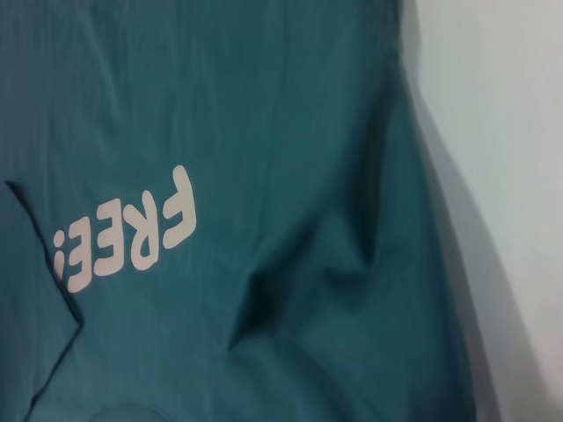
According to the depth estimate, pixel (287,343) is 26.0 centimetres from the camera.
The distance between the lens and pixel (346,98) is 24.3 centimetres.
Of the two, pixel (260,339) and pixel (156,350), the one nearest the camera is pixel (260,339).
